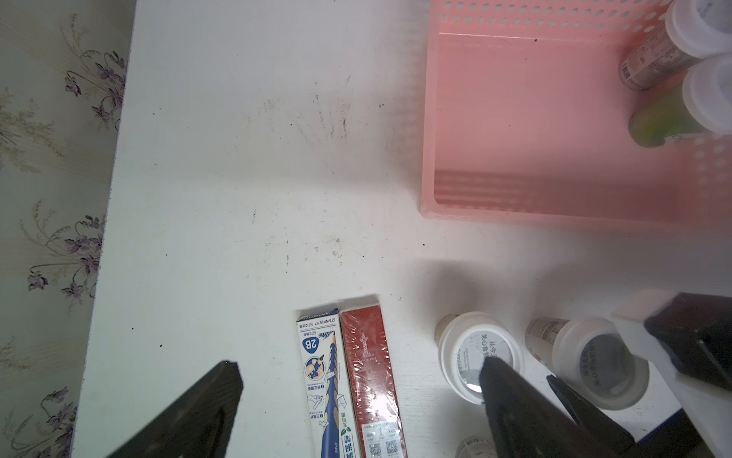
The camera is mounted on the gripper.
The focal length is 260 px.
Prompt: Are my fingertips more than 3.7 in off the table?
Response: yes

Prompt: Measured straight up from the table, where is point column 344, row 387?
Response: It's 0.7 in up.

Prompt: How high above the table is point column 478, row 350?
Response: Its height is 2.8 in.

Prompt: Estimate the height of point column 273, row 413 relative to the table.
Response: Its height is 0.0 in.

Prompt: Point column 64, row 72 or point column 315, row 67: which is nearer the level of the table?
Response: Point column 315, row 67 is lower.

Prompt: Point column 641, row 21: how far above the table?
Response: Its height is 1.1 in.

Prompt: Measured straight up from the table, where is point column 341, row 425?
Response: It's 0.7 in up.

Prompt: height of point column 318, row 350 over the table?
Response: Its height is 0.7 in.

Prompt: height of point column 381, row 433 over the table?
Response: It's 0.6 in up.

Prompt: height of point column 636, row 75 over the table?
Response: Its height is 0.6 in.

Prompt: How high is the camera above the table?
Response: It's 12.2 in up.

